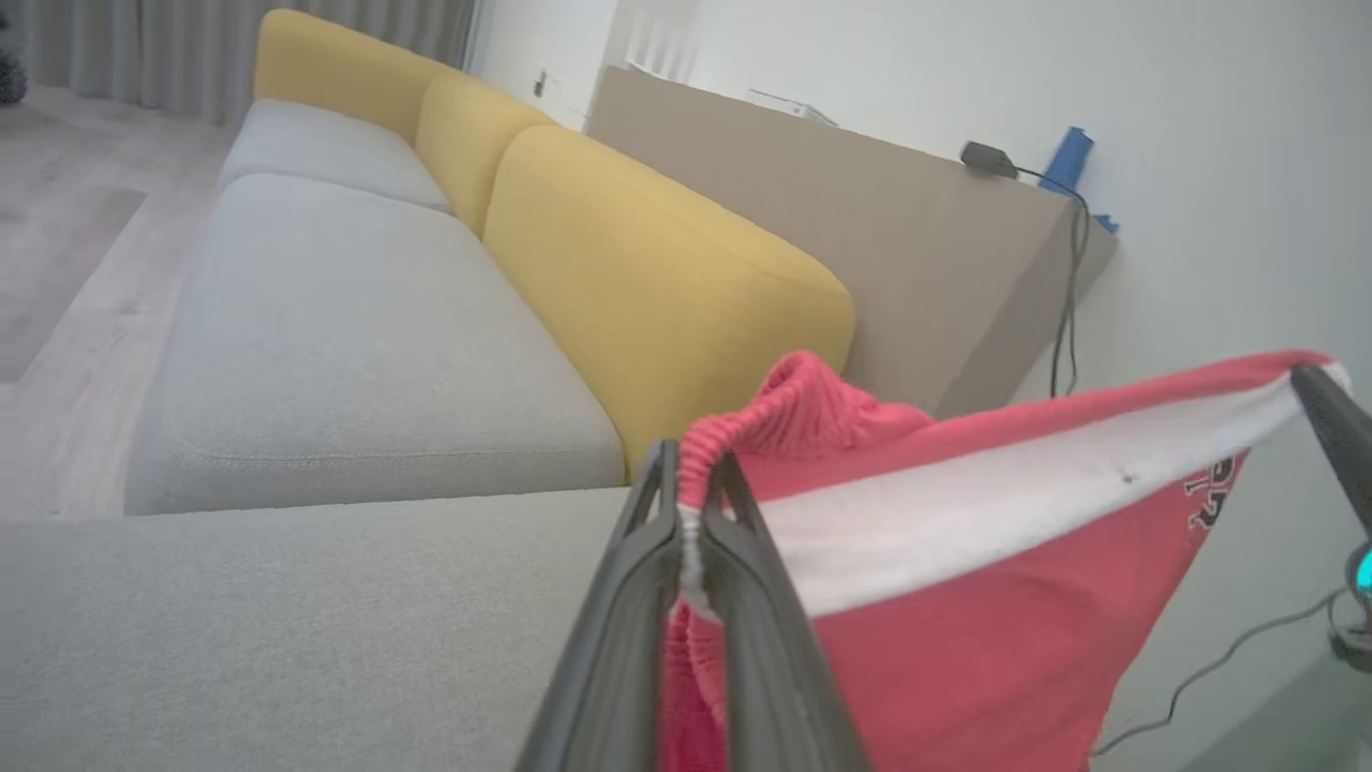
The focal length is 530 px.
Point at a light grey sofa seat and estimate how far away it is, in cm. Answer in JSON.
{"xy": [302, 140], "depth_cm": 152.8}
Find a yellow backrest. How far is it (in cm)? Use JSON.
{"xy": [673, 296], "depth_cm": 80.7}
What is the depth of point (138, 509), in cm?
49.0
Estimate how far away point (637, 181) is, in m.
1.02
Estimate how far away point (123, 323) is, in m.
1.09
